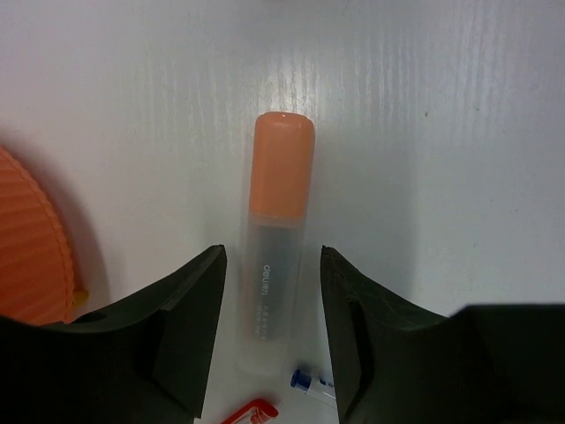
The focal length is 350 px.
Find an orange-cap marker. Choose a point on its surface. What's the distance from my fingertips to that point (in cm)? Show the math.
Where the fingertips would meet: at (270, 255), depth ≈ 14.9 cm
Orange-cap marker: at (283, 146), depth ≈ 13.8 cm
Forward = object depth - fingertip depth = 13.8 - 14.9 = -1.1 cm
Right of the fingertips ≈ 0.6 cm
Down from the fingertips ≈ -4.5 cm
Distance = sqrt(forward^2 + right^2 + down^2) = sqrt((-1.1)^2 + 0.6^2 + (-4.5)^2) = 4.7 cm
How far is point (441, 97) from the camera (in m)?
0.14
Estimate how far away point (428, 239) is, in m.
0.16
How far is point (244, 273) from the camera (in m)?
0.16
